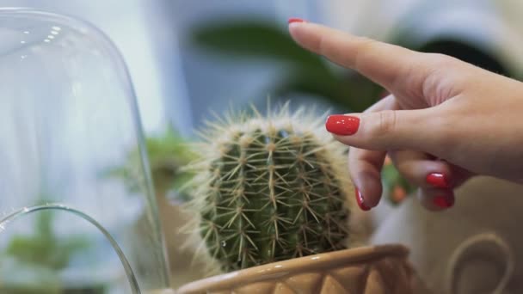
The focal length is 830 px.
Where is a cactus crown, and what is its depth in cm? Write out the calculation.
Location: (269, 190)
Edges: (197, 254), (333, 142)
Apparent size = √((333 − 197)² + (254 − 142)²) = 176 px
Actual size ≈ 9.3 cm
Depth = focal length × actual size ÷ apparent size = 830 × 9.3 ÷ 176 = 43.9 cm
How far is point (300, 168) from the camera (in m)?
0.437
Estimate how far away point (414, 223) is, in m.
0.519
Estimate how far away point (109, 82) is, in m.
0.524
